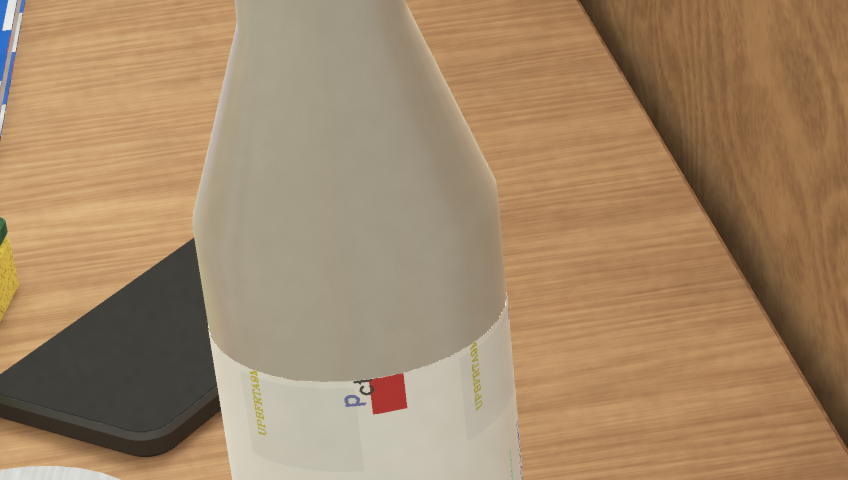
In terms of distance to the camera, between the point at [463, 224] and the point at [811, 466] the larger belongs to the point at [811, 466].
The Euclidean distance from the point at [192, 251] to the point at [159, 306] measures 37 millimeters.
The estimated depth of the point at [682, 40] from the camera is 745 millimeters.
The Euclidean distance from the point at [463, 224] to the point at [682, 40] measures 360 millimeters.
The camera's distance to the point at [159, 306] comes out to 664 millimeters.
